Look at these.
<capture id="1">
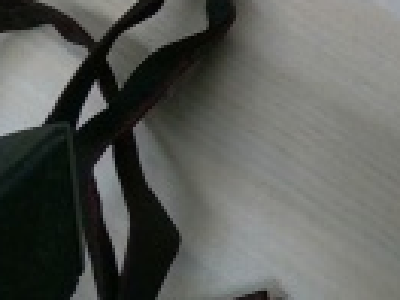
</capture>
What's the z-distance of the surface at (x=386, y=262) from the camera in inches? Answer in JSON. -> {"estimate_in": 6.0}
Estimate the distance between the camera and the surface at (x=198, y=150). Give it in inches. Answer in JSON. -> {"estimate_in": 6.6}
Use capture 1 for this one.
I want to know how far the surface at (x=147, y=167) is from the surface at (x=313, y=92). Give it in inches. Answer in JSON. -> {"estimate_in": 1.8}
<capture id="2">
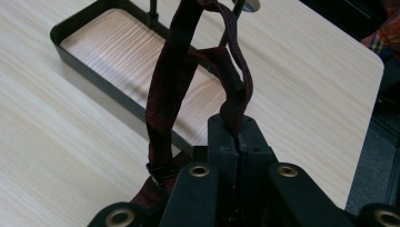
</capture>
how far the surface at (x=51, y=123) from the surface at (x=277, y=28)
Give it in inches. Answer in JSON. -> {"estimate_in": 12.9}
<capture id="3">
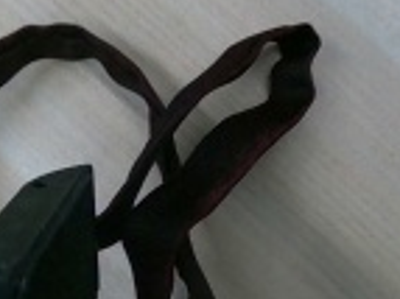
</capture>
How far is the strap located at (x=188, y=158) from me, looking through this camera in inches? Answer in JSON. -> {"estimate_in": 5.3}
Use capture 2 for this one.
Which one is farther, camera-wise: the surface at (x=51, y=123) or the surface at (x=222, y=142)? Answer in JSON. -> {"estimate": "surface at (x=51, y=123)"}
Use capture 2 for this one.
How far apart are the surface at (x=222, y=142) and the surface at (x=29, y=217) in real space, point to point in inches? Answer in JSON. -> {"estimate_in": 7.9}
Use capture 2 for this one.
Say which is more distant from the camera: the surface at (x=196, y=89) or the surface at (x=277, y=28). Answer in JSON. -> {"estimate": "surface at (x=277, y=28)"}
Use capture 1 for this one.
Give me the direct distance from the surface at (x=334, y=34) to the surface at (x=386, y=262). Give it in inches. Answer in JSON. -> {"estimate_in": 2.2}
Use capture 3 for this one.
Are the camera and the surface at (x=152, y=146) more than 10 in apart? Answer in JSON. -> {"estimate": false}
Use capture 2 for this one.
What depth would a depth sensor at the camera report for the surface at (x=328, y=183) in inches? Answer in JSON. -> {"estimate_in": 10.9}
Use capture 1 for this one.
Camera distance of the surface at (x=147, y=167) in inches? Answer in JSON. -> {"estimate_in": 6.7}
